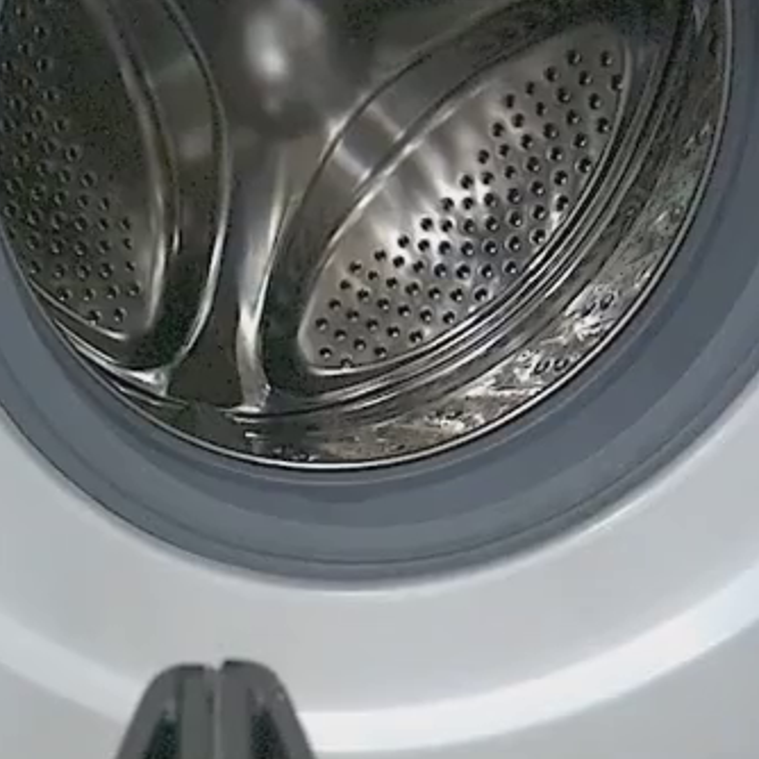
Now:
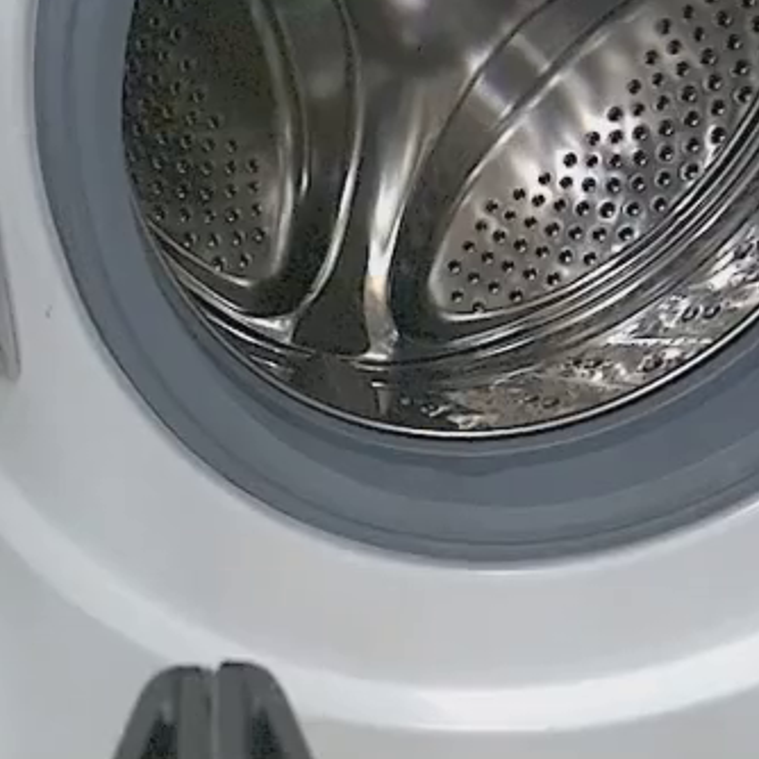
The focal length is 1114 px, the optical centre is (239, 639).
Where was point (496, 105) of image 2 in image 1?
[355, 170]
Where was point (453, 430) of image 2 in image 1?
[321, 464]
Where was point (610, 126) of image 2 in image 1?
[462, 193]
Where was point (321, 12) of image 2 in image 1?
[189, 79]
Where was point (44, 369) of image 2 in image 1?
out of view
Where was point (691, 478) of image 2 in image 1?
[541, 498]
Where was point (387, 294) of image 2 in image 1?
[258, 348]
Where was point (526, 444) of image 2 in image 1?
[389, 473]
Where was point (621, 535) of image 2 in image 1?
[478, 554]
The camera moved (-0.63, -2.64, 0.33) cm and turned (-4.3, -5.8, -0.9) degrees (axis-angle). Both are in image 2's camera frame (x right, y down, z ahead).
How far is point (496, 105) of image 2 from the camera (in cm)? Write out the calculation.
In image 1: (355, 170)
Lens distortion: too large to triangulate
Depth by eye ≈ 68.4 cm
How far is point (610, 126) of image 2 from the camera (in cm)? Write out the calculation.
In image 1: (462, 193)
Lens distortion: too large to triangulate
Depth by eye ≈ 65.5 cm
